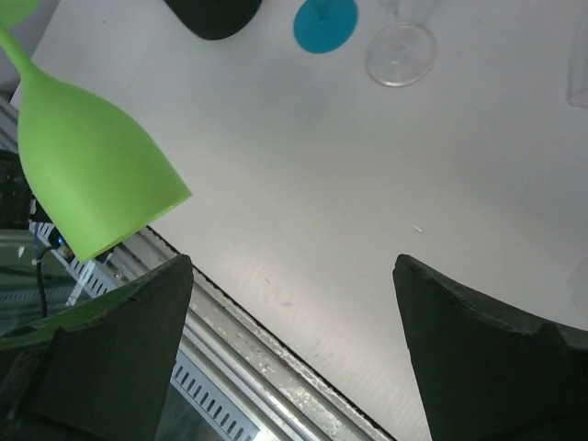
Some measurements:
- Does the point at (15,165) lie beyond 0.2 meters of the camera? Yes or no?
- Yes
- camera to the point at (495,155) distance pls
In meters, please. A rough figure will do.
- 0.33 meters
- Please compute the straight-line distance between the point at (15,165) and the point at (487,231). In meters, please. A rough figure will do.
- 0.50 meters
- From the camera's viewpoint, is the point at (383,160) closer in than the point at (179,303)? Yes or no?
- No
